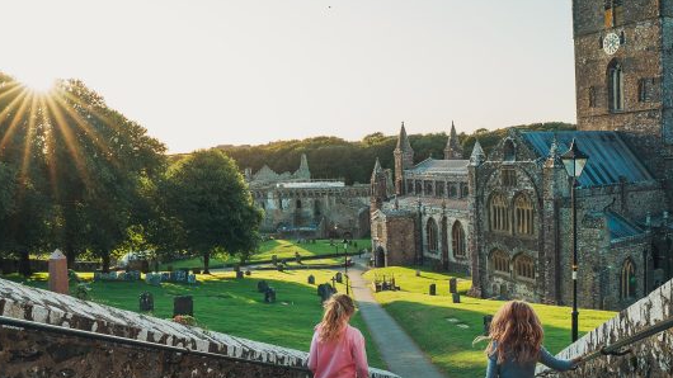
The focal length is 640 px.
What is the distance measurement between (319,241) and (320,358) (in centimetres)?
7044

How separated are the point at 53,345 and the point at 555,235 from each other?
3165cm

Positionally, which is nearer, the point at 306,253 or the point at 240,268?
the point at 240,268

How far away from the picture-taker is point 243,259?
5191 centimetres

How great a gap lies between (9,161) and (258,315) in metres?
13.9

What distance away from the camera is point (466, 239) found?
5155 centimetres

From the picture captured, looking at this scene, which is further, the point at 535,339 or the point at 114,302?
the point at 114,302

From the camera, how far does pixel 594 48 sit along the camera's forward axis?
38981mm

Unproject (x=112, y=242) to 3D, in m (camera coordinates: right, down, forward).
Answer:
(-12.55, 3.03, 38.28)

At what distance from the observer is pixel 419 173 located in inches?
2567

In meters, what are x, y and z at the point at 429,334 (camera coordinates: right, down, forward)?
(3.92, 5.97, 26.14)

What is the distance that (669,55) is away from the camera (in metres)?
35.6

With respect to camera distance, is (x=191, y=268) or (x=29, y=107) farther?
(x=191, y=268)

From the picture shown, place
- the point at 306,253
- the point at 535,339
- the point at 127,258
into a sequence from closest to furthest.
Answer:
the point at 535,339 → the point at 127,258 → the point at 306,253

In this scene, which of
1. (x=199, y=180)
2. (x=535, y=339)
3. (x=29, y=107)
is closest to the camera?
(x=535, y=339)

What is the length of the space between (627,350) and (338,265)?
53189 millimetres

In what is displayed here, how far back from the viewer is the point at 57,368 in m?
4.64

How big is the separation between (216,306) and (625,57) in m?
27.9

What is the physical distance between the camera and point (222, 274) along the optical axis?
1857 inches

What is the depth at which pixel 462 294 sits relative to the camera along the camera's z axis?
40.2m

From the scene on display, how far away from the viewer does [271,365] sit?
26.1ft

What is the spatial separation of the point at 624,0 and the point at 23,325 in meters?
40.3

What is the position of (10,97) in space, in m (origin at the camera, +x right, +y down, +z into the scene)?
(-15.43, -4.47, 32.61)
